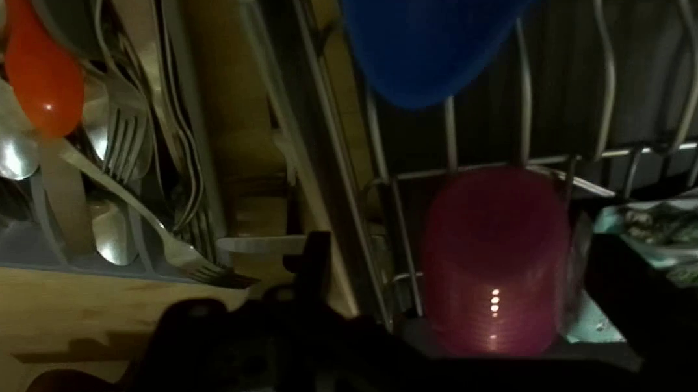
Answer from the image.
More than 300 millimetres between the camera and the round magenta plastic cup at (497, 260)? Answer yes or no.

No.

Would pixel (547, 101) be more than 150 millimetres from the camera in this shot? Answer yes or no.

Yes.

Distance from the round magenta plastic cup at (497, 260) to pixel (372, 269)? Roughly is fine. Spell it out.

Ninety millimetres.

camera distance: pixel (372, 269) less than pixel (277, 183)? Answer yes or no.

Yes.

